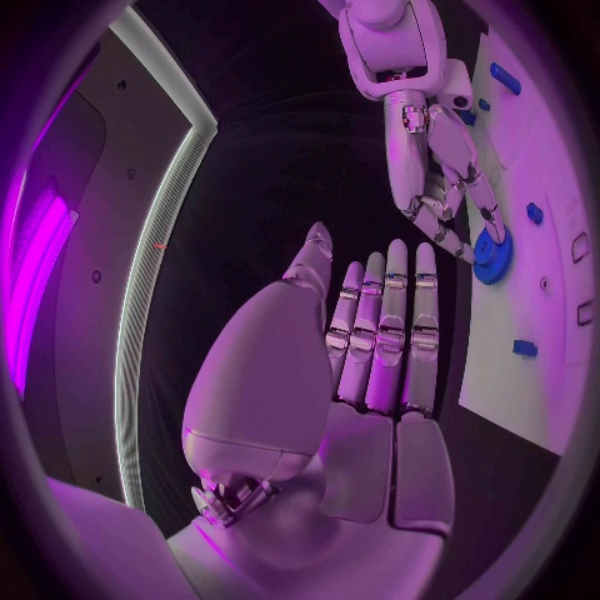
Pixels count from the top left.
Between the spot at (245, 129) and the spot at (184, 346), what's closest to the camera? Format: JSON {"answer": "spot at (184, 346)"}
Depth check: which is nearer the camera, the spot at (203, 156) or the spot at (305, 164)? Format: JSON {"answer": "spot at (305, 164)"}
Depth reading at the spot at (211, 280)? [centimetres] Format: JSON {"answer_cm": 75.6}
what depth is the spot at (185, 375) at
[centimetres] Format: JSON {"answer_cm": 69.4}
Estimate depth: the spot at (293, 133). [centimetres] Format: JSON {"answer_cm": 83.6}
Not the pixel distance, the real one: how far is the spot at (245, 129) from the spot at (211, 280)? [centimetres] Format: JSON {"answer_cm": 100.1}
